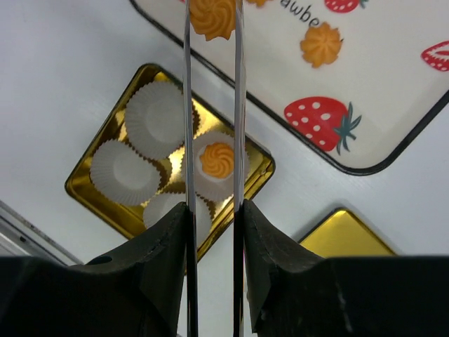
- To spot the gold tin seen at 123,217 near the beginning of an edge-to-edge sweep of the photo, should the sweep begin at the left or right edge?
- Left
- Suppose the left side of the image were blacked out. Would the orange cookie seen at 321,43 be hidden?
- No
- Would a gripper entering from the left border of the photo reach the strawberry-printed tray seen at 349,73 sooner than one entering from the right border?
- No
